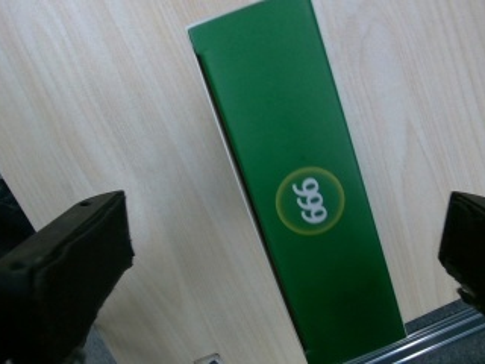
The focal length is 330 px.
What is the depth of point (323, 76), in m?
0.074
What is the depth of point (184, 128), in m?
0.212
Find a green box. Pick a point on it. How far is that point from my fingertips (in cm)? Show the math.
Where the fingertips would meet: at (281, 206), depth: about 11.2 cm
Green box: at (259, 49), depth: about 7.2 cm
Forward = object depth - fingertip depth = 7.2 - 11.2 = -4.0 cm
Right of the fingertips: about -0.8 cm
Down from the fingertips: about -3.7 cm
Total distance = sqrt(forward^2 + right^2 + down^2) = sqrt((-4.0)^2 + (-0.8)^2 + (-3.7)^2) = 5.5 cm
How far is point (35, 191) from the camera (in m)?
0.212
